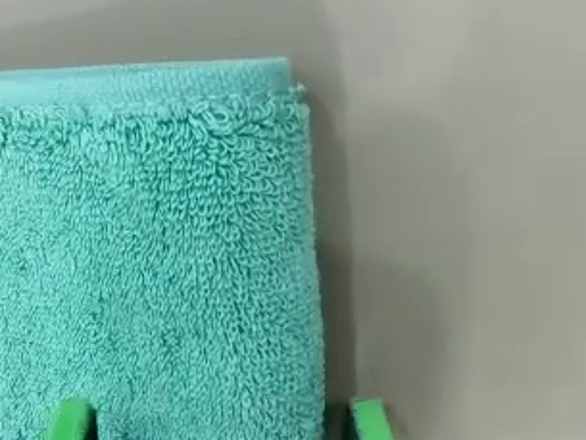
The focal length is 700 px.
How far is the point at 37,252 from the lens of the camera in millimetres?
149

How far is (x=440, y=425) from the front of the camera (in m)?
0.158

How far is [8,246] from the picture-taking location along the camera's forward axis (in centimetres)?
15.1

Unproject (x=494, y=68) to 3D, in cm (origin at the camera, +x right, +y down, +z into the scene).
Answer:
(4.1, -3.1, 13.5)

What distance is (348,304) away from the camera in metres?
0.158

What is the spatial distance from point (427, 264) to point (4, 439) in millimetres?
114

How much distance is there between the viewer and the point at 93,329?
0.148 meters

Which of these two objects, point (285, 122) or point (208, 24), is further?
point (208, 24)

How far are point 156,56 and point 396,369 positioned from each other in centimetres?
9.1

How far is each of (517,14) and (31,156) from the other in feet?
0.348

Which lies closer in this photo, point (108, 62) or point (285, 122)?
point (285, 122)

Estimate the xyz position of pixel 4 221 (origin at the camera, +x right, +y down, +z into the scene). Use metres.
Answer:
(-0.066, 0.000, 0.150)

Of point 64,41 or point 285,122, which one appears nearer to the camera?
point 285,122

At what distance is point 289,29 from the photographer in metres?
0.147

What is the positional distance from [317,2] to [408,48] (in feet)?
0.070

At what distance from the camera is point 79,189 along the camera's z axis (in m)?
0.141

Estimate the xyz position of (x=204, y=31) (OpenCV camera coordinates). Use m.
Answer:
(-0.019, -0.043, 0.152)

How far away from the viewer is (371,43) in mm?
142

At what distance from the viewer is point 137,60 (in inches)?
6.28

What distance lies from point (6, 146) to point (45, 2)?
0.142 feet

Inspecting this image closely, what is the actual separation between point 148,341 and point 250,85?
0.058 meters
